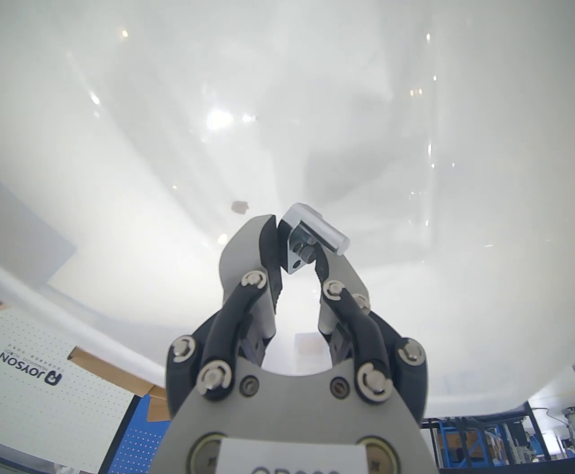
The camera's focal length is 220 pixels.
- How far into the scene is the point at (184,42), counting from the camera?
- 3.7in
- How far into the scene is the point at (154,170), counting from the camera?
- 5.6in
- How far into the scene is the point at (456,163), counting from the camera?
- 4.5in
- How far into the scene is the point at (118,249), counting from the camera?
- 8.2in
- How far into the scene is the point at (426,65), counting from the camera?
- 3.5in
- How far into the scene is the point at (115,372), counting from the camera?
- 15.4in
